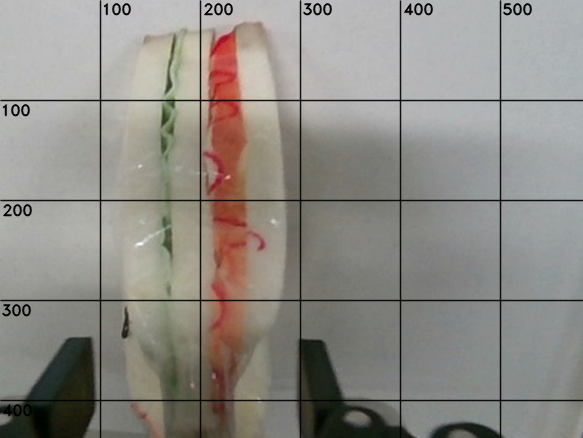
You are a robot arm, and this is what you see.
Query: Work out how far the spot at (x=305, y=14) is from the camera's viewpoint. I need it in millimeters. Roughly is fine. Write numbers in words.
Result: Two hundred twelve millimetres
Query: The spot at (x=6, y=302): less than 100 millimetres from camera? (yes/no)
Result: No
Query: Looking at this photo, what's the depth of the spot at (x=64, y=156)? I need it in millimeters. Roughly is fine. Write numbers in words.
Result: Two hundred twenty millimetres
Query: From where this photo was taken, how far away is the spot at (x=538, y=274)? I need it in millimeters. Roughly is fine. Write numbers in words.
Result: Two hundred sixty-one millimetres
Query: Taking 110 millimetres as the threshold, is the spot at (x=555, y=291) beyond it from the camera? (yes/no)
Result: Yes
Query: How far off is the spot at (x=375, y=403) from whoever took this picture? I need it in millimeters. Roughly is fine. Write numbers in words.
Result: Two hundred seventy millimetres
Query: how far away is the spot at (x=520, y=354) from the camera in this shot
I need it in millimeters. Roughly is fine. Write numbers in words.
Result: Two hundred seventy-four millimetres
